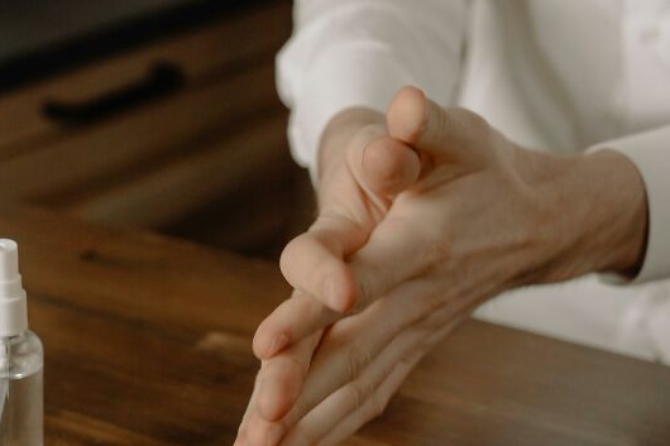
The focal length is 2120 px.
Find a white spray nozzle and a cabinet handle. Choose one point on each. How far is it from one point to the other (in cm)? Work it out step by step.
White spray nozzle: at (1, 291), depth ≈ 93.5 cm
Cabinet handle: at (118, 97), depth ≈ 189.2 cm
Difference in the image plane ≈ 19.1 cm
Depth difference = 189.2 − 93.5 = 95.7 cm
Straight-line distance = √(difference in the image plane² + depth difference²) = √(19.1² + 95.7²) = 97.6 cm
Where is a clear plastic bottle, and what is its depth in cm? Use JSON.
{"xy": [3, 389], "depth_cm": 97.9}
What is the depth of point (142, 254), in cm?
123.5
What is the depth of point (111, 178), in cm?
196.3
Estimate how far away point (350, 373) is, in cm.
96.8
